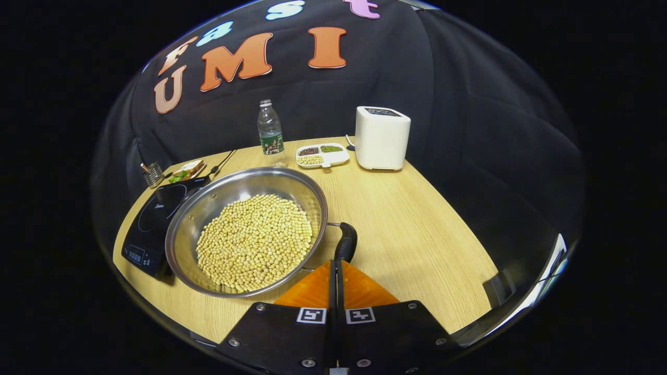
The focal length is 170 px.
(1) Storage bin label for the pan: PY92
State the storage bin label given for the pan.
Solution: The storage bin label for the pan is PY92.
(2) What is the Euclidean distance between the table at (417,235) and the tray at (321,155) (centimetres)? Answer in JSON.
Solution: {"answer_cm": 35.1}
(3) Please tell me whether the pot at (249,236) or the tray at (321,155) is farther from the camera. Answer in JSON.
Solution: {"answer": "tray"}
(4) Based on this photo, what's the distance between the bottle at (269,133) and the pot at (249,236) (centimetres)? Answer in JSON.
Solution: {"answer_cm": 28.0}
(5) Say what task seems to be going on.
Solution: The gripper seems to be handling the pan of beans by its black handle.
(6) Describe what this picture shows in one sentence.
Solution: A gripper with orange fingers reaches over a wooden table holding a metal pan full of pale yellow beans, a bottle, a white appliance and a black cooktop, with colorful letters on a dark cloth behind.
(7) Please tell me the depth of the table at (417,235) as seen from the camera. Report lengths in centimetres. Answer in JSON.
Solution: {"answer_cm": 24.6}
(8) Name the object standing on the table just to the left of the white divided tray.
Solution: a clear plastic bottle
